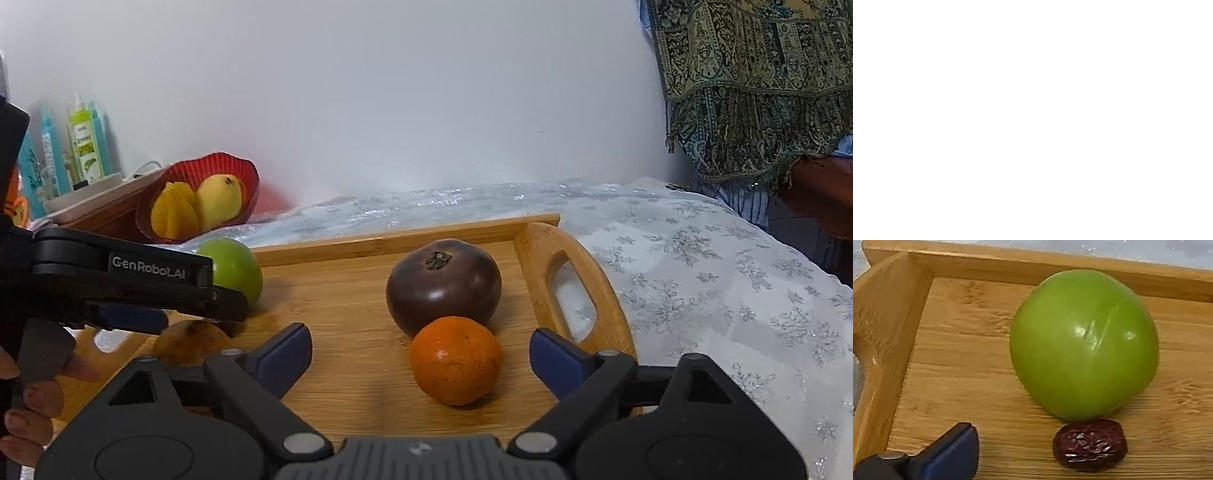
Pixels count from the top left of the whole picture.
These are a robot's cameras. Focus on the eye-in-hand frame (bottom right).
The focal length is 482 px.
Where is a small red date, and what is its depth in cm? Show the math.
Pixel: (1089, 446)
Opposite edges: (1053, 452), (1126, 441)
Apparent size = sqrt((1126 - 1053)**2 + (452 - 441)**2) = 74 px
Real size ~ 2.9 cm
Distance from the camera = focal length * real size / apparent size = 482 * 2.9 / 74 = 18.9 cm
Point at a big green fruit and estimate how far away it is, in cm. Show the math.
Pixel: (1084, 350)
Opposite edges: (1041, 282), (1124, 406)
Apparent size = sqrt((1124 - 1041)**2 + (406 - 282)**2) = 149 px
Real size ~ 5.8 cm
Distance from the camera = focal length * real size / apparent size = 482 * 5.8 / 149 = 18.8 cm
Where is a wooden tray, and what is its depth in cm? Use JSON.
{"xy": [891, 320], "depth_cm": 21.5}
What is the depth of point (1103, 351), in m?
0.175
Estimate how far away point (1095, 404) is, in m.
0.180
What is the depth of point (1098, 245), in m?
0.348
